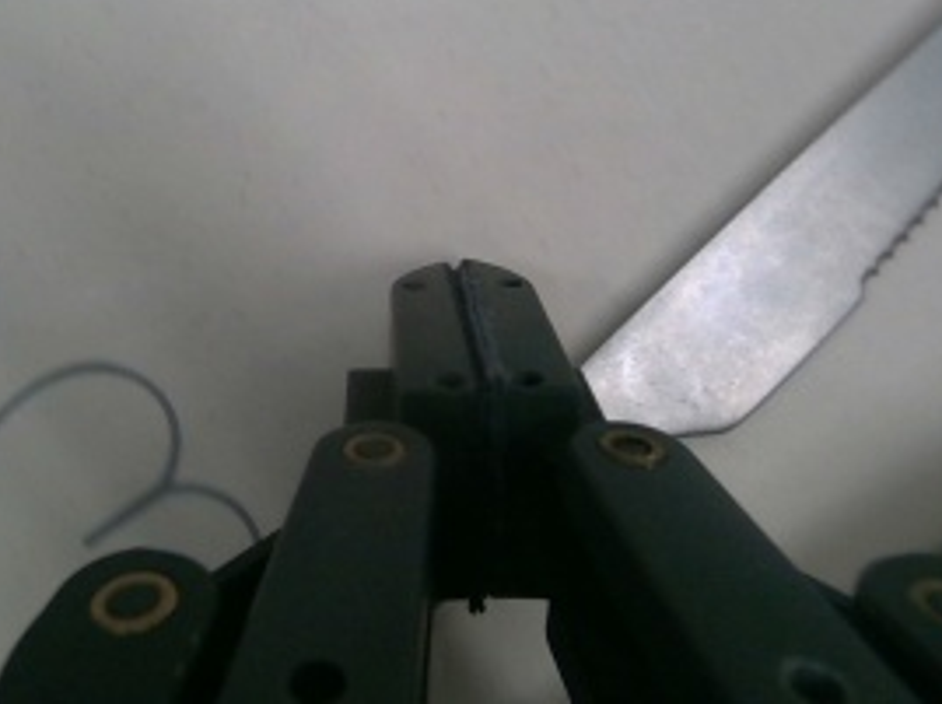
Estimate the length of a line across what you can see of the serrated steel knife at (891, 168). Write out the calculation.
Real size ≈ 1.7 cm
Edges: (842, 117), (928, 205)
Size in the image = sqrt((928 - 842)^2 + (205 - 117)^2) = 123 px
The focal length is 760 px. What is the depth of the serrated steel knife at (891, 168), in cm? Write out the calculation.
Depth = focal length * real size / size in the image = 760 * 1.7 / 123 = 10.5 cm
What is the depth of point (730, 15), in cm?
11.2
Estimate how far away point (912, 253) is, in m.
0.109
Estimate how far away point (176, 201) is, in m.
0.119
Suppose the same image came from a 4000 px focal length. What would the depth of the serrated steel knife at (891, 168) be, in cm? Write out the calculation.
Depth = focal length * real size / size in the image = 4000 * 1.7 / 123 = 55.3 cm
